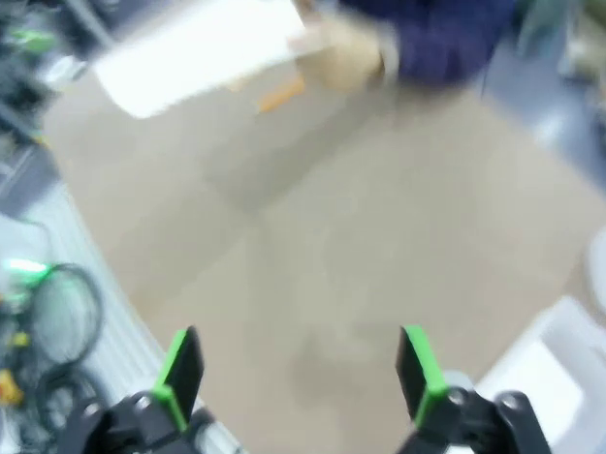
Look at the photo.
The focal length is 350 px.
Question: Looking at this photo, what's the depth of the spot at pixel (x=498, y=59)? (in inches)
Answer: approximately 59.4in

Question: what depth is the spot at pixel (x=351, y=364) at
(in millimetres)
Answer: approximately 386mm

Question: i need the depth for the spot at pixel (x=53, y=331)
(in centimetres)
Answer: approximately 64.0cm

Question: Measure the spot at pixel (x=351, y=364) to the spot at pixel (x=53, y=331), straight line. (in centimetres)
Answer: approximately 68.2cm

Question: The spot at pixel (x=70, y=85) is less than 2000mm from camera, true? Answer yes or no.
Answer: yes

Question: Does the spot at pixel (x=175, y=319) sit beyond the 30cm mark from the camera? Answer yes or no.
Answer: yes

